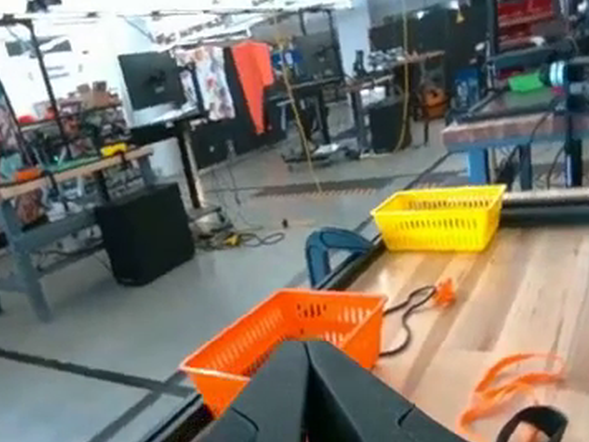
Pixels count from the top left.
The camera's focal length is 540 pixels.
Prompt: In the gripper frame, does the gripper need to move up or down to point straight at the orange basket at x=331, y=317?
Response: down

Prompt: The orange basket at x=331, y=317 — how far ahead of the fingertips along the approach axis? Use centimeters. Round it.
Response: 35

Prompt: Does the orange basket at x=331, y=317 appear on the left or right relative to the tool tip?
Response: right

